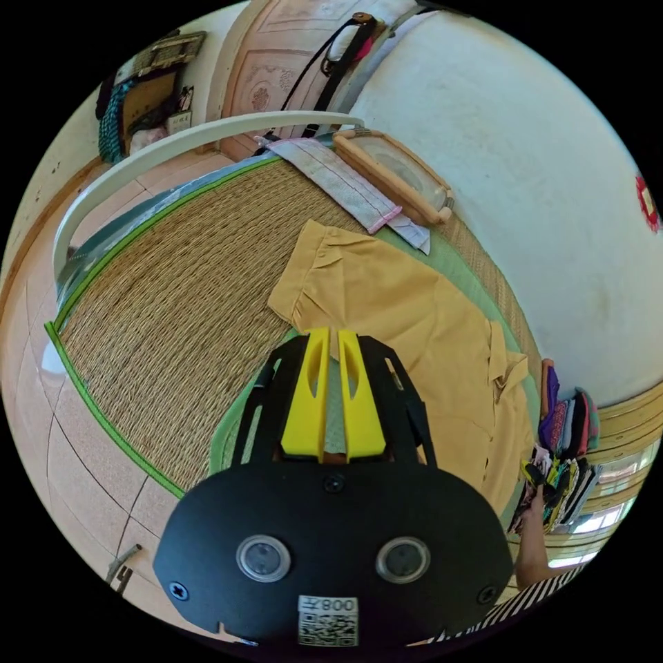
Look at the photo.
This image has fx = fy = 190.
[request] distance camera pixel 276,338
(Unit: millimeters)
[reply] 266 mm
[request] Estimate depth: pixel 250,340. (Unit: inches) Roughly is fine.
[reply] 10 in
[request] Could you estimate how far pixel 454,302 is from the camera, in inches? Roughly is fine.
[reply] 17 in
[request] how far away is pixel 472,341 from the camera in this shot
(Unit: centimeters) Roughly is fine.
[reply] 44 cm
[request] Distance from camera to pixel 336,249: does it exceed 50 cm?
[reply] no
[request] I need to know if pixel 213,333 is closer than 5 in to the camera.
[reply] no
